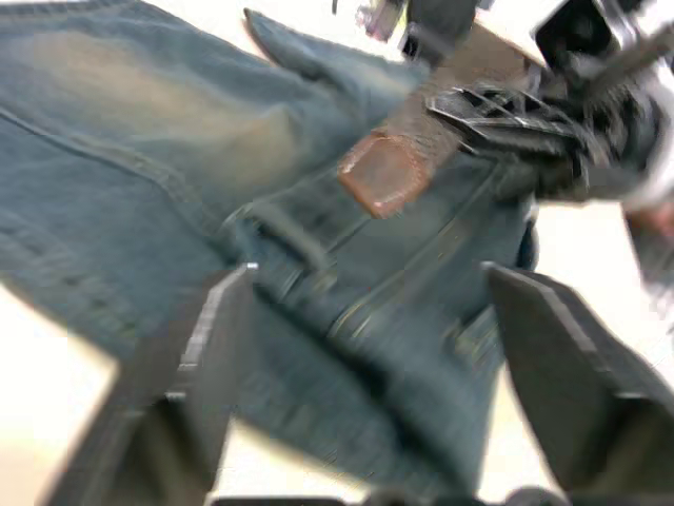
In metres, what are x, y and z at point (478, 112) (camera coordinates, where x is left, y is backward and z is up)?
(-0.063, -0.181, 0.059)

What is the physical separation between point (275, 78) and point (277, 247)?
0.671 feet

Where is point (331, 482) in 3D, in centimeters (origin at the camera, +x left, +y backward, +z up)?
(0.1, -12.7, -7.3)

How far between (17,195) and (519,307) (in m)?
0.17

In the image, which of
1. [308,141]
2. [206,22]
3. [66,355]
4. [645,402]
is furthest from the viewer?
[206,22]

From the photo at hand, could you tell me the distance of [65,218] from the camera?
0.15 metres

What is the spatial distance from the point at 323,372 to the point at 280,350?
0.02m

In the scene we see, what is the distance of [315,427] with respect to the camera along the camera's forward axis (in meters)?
0.14

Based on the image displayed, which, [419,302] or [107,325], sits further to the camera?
[419,302]

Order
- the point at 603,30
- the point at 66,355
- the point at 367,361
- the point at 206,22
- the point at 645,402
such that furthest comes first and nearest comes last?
the point at 206,22, the point at 603,30, the point at 367,361, the point at 66,355, the point at 645,402

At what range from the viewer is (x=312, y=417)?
13.9cm

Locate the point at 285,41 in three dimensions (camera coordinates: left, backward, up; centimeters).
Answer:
(4.9, -40.4, 20.0)

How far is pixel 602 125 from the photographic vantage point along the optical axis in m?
0.19

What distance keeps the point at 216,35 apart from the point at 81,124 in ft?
0.69

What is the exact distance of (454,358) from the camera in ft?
0.57

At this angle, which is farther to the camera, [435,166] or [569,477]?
[435,166]

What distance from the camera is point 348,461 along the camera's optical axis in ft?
0.44

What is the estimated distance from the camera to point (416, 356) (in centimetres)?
16.4

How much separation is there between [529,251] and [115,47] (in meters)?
0.30

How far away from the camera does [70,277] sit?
0.14 m

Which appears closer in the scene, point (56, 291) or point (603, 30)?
point (56, 291)

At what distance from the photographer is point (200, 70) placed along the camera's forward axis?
291mm

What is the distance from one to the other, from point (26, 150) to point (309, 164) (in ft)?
0.46
